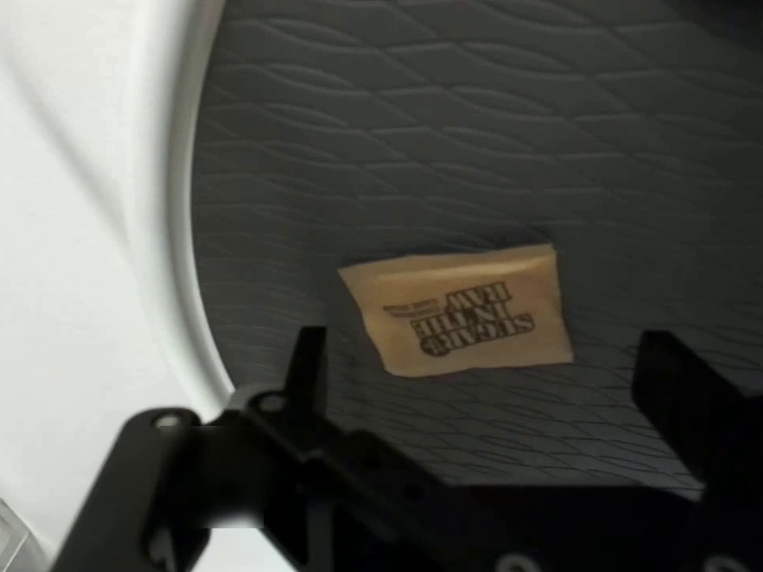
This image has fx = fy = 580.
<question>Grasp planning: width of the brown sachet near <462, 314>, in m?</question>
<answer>0.06 metres</answer>
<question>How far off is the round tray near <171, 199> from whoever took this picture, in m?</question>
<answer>0.16 metres</answer>
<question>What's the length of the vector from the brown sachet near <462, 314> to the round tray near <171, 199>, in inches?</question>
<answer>4 inches</answer>
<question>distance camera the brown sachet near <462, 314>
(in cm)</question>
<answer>18 centimetres</answer>
